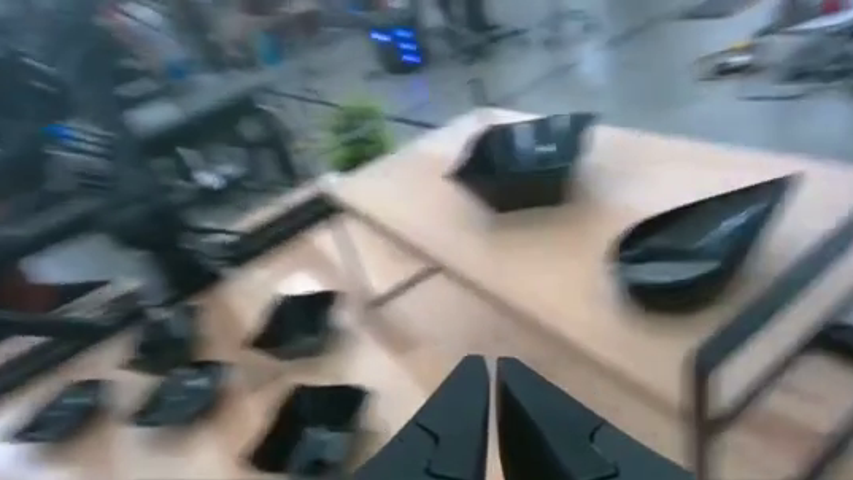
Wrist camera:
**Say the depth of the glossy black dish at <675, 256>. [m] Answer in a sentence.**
The depth of the glossy black dish at <675, 256> is 0.228 m.

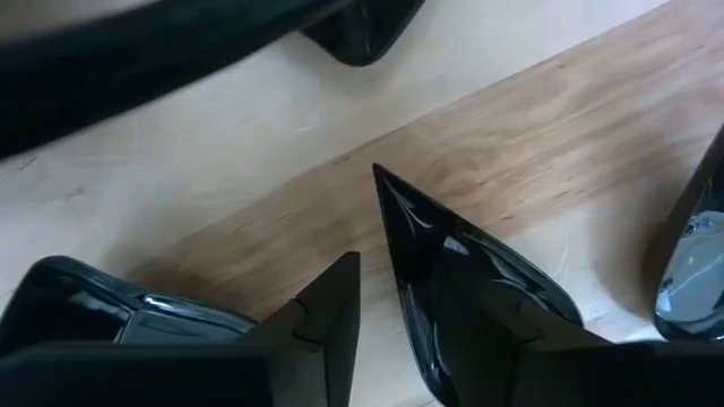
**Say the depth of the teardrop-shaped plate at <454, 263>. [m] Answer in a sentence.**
The depth of the teardrop-shaped plate at <454, 263> is 0.096 m.

